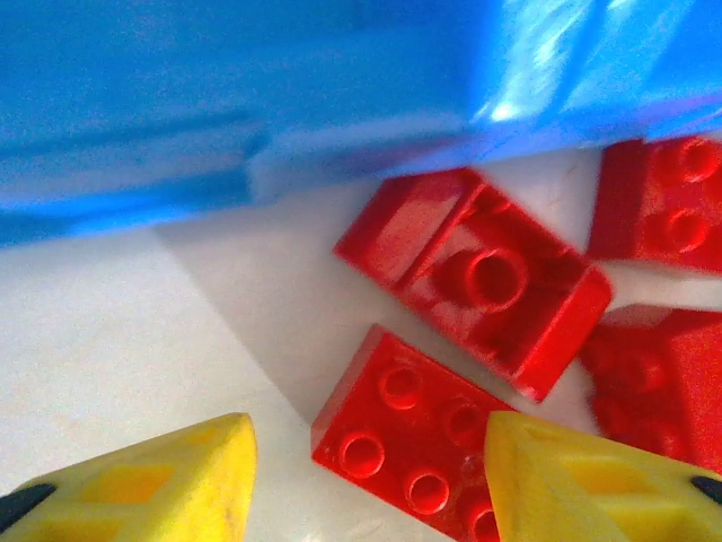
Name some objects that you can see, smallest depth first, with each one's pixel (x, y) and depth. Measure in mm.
blue plastic bin: [114, 113]; 52 mm
red toy brick: [656, 372]; 94 mm
red toy brick: [398, 425]; 94 mm
red toy brick: [451, 246]; 97 mm
red toy brick: [661, 202]; 101 mm

